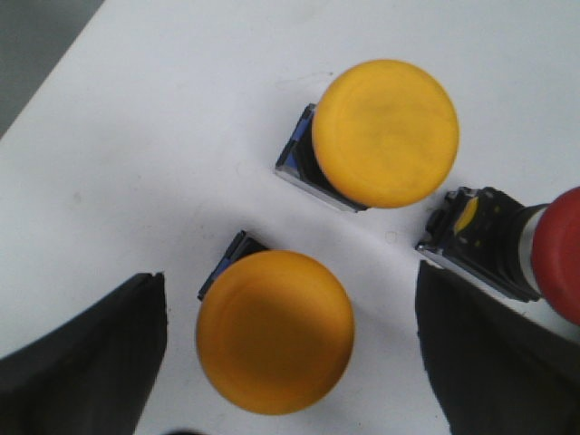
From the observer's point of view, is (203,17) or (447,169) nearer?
(447,169)

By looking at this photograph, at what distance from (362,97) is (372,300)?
10.3 centimetres

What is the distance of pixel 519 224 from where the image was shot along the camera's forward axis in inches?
5.41

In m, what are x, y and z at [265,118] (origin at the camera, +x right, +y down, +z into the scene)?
(-0.010, -0.033, 0.185)

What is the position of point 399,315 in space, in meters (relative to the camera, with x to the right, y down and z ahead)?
(0.046, 0.050, 0.188)

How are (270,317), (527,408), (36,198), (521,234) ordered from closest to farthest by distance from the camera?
(527,408)
(270,317)
(521,234)
(36,198)

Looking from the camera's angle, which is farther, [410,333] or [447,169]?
[410,333]

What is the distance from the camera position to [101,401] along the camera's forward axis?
82mm

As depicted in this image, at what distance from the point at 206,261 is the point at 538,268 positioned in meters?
0.117

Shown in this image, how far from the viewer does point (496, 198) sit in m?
0.155

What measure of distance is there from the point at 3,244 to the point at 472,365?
16.6 cm

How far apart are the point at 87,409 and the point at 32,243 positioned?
11.5 centimetres

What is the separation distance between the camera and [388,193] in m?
0.112

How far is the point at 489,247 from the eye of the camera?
15.4 centimetres

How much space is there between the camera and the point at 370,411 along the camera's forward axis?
7.25 inches

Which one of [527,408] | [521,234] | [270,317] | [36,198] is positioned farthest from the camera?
[36,198]

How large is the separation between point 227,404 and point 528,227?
0.422ft

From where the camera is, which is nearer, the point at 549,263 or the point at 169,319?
the point at 549,263

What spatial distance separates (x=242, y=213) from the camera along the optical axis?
0.595 feet

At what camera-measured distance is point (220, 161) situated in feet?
0.595

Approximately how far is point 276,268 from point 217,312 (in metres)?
0.017

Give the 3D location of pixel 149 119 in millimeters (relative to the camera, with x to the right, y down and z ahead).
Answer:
(-57, -31, 178)

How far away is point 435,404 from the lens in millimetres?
188
